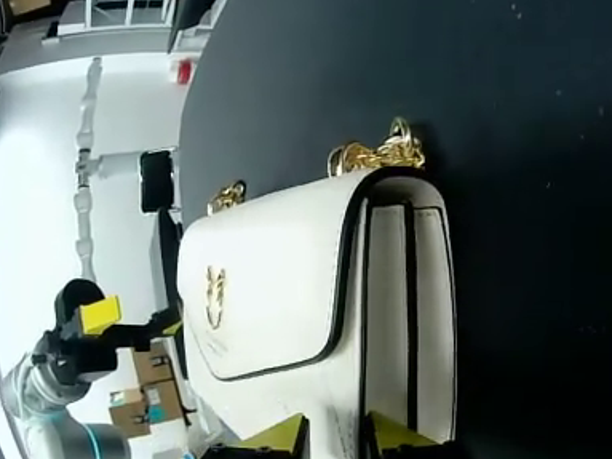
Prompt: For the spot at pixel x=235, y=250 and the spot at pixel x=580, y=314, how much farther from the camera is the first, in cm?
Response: 9.1 centimetres

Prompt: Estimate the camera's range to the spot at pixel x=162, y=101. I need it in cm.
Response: 305.8 centimetres

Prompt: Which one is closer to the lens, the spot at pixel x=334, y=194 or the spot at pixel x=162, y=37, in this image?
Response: the spot at pixel x=334, y=194

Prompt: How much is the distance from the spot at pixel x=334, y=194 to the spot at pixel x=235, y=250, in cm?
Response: 7.2 centimetres

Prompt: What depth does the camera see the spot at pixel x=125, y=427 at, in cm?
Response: 189.9 centimetres

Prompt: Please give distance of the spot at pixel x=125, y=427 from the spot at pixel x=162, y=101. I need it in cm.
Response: 294.2 centimetres

